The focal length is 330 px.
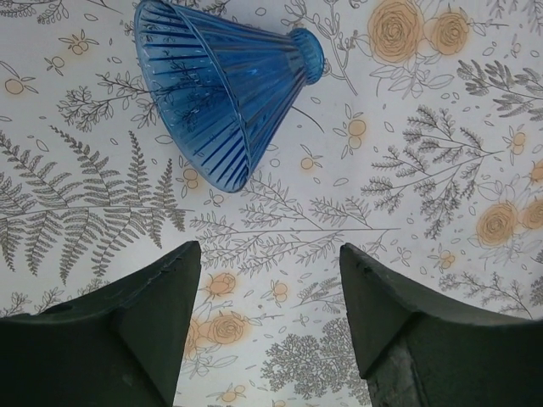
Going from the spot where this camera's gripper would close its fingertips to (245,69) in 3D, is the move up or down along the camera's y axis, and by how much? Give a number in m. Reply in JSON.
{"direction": "up", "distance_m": 0.077}

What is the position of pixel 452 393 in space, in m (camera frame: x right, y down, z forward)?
(0.034, 0.035, 0.061)

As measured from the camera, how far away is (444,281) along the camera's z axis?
0.28 metres

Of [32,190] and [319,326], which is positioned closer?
[32,190]

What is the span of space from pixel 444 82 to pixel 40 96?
0.845 ft

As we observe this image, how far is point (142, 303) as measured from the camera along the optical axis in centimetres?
8.3

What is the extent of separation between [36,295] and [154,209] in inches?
3.85

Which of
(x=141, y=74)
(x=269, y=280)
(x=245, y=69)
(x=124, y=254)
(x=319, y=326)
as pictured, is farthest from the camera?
(x=319, y=326)

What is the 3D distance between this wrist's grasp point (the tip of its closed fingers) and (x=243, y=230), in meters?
0.09

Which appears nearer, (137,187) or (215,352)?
(137,187)

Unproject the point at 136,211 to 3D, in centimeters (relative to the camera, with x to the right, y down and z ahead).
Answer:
(-8.9, 0.3, 21.4)

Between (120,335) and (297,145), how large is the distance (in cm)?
17.4

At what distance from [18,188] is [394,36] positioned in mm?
254

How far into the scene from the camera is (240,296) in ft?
0.81

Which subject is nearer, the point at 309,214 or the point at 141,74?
the point at 141,74

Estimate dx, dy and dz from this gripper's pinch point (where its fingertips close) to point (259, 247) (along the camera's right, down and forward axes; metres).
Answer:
(-0.008, 0.010, 0.090)

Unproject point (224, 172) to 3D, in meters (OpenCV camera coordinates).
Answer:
(-0.027, -0.019, 0.186)

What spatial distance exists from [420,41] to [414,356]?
0.711ft

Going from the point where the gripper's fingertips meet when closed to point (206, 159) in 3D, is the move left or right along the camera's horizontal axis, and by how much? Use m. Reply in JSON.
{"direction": "left", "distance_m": 0.038}

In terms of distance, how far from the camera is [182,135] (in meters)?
0.20

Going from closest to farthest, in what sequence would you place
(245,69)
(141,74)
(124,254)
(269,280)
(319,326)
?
(245,69)
(141,74)
(124,254)
(269,280)
(319,326)

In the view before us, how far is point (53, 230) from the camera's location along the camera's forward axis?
207mm

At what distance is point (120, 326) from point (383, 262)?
229mm

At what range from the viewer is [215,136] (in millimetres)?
201

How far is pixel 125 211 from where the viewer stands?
21.3 centimetres

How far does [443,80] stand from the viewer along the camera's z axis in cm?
23.0

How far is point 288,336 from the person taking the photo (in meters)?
0.27
